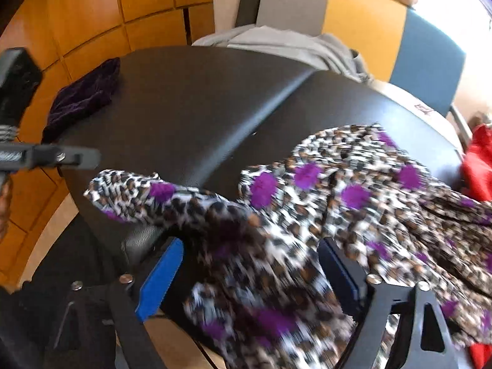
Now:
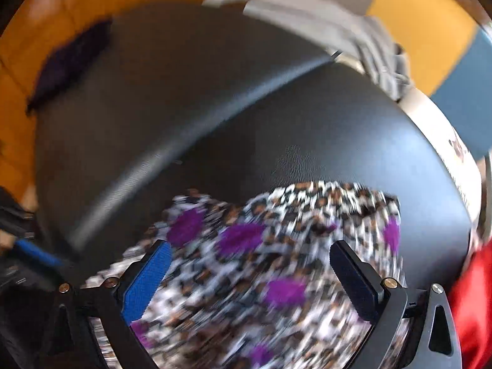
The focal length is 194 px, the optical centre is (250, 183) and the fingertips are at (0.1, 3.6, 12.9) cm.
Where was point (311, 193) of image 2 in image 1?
[325, 137]
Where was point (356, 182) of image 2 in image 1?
[347, 125]
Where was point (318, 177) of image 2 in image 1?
[324, 129]
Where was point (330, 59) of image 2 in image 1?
[316, 69]
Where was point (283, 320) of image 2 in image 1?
[369, 209]
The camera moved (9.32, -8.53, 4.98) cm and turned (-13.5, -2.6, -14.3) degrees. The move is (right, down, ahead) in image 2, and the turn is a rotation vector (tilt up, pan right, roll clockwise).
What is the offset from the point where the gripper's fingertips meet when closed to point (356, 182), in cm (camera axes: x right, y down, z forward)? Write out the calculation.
Same point in image 1: (347, 125)
Lens distortion: too large to triangulate
Depth ~ 14.3 cm
Right of the camera ~ 8.7 cm
Down from the camera ~ -0.1 cm
Offset = (right, down, depth) - fingertips = (8.7, -0.1, 14.3) - (0.1, 3.6, 12.9) = (8.6, -3.7, 1.4) cm
Between the fingers? no
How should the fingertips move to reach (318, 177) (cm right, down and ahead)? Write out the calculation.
Same point in image 1: (324, 129)
Lens distortion: too large to triangulate
Depth ~ 14.2 cm
Right of the camera ~ 5.2 cm
Down from the camera ~ -0.5 cm
Offset = (right, down, depth) - fingertips = (5.2, -0.5, 14.2) - (0.1, 3.6, 12.9) = (5.1, -4.1, 1.3) cm
Between the fingers? no
